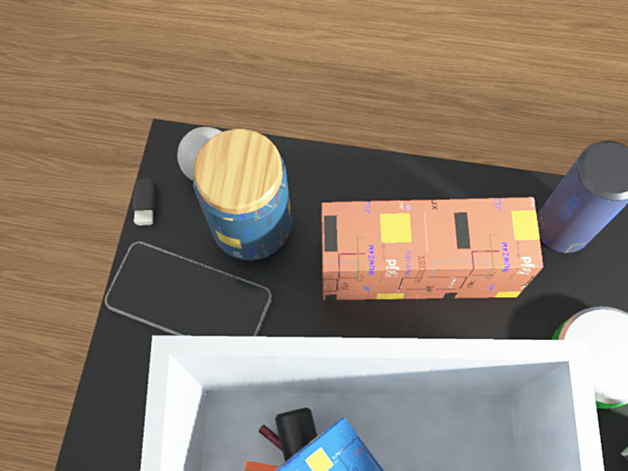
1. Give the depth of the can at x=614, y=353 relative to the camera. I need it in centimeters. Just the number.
64
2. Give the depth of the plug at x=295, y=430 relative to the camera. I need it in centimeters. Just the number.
59
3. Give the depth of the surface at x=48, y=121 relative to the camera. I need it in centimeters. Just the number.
166
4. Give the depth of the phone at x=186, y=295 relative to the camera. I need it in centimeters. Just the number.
69
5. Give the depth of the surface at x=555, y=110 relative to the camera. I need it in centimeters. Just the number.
165
